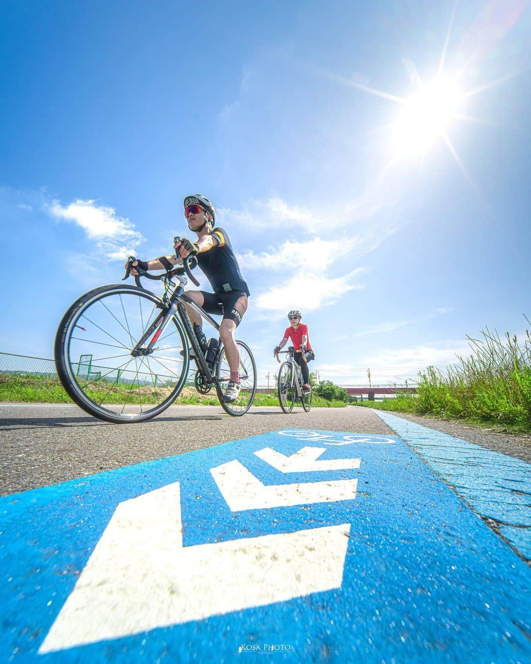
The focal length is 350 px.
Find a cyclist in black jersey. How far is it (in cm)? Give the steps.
Position in the image: (218, 280)
Endpoints: (191, 196), (236, 397)
Size in the image = √((236 - 191)² + (397 - 196)²) = 206 px
Physical size ≈ 140.8 cm
Depth = focal length · physical size / size in the image = 350 · 140.8 / 206 = 239.2 cm
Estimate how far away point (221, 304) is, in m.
2.48
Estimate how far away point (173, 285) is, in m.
2.06
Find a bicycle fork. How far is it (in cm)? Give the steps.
Position in the image: (152, 328)
Endpoints: (135, 356), (176, 303)
Size in the image = √((176 - 135)² + (356 - 303)²) = 67 px
Physical size ≈ 37.5 cm
Depth = focal length · physical size / size in the image = 350 · 37.5 / 67 = 195.9 cm
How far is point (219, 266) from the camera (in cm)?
236.9
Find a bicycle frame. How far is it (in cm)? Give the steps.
Position in the image: (184, 318)
Endpoints: (162, 299), (220, 382)
Size in the image = √((220 - 162)² + (382 - 299)²) = 101 px
Physical size ≈ 60.6 cm
Depth = focal length · physical size / size in the image = 350 · 60.6 / 101 = 210.0 cm
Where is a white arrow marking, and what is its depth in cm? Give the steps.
Position in the image: (187, 575)
Endpoints: (73, 591), (343, 548)
Size in the image = √((343 - 73)² + (591 - 548)²) = 273 px
Physical size ≈ 51.1 cm
Depth = focal length · physical size / size in the image = 350 · 51.1 / 273 = 65.5 cm
